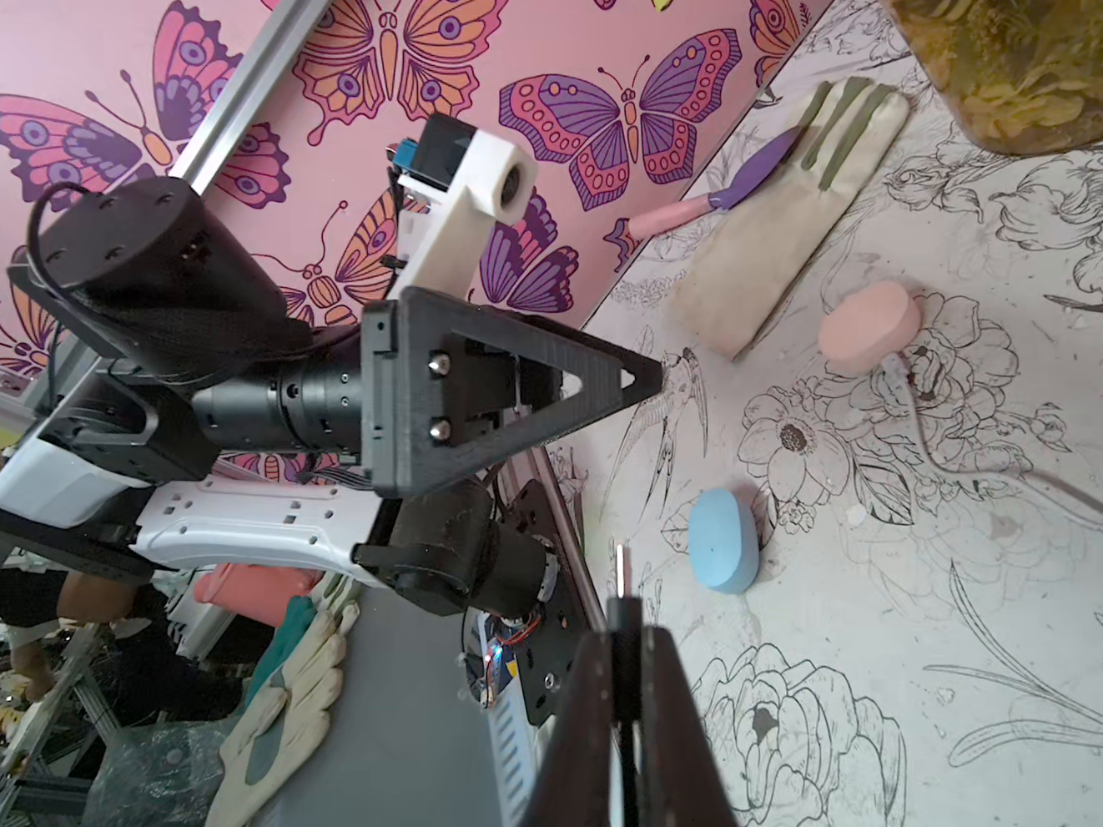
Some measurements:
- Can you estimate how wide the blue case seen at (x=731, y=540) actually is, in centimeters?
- 4.4 cm
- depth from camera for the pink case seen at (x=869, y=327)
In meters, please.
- 0.341 m
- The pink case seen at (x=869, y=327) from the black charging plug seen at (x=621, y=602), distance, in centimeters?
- 29.3 cm
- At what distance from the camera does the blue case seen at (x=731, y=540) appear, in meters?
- 0.340 m
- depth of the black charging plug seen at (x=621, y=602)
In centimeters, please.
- 9.4 cm
